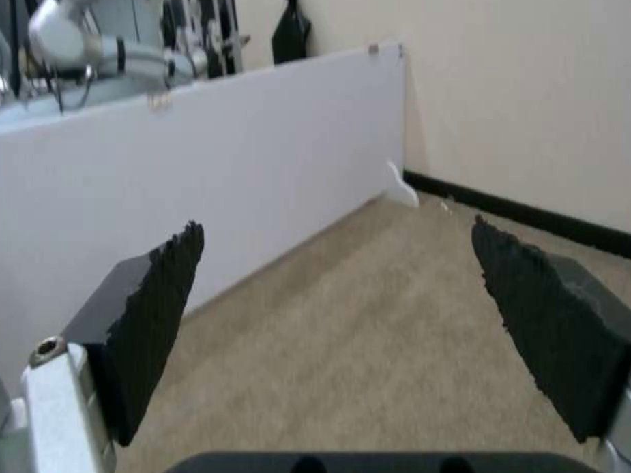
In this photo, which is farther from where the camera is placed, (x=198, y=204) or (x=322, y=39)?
(x=322, y=39)

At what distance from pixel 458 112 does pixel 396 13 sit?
34.0cm

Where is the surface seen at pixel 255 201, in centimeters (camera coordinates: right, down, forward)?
(-16.0, -7.1, 89.3)

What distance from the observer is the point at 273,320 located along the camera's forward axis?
0.81 meters

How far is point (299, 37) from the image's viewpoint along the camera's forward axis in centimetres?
153.6

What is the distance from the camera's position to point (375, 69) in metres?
1.09

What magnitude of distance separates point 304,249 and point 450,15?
2.292 ft

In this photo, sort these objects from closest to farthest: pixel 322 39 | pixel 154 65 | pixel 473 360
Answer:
pixel 473 360
pixel 154 65
pixel 322 39

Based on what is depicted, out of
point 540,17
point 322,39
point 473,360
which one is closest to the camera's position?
point 473,360

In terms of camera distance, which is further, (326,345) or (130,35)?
(130,35)

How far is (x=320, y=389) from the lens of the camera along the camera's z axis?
2.134 feet

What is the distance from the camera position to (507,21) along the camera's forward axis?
2.957 feet

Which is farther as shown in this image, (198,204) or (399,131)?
(399,131)

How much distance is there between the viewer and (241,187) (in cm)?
85.6

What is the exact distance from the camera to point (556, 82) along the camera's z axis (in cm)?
85.9

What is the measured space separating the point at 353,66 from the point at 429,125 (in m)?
0.34

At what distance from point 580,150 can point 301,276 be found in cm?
77.1

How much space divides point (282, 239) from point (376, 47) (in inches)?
21.97

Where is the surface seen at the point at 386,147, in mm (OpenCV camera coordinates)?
(257, -243, 1213)

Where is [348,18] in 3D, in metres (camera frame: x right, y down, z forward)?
(0.131, -0.654, 1.328)

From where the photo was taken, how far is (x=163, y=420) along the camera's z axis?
2.071 ft

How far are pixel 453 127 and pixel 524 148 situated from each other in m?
0.22

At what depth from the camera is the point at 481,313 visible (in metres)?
0.77
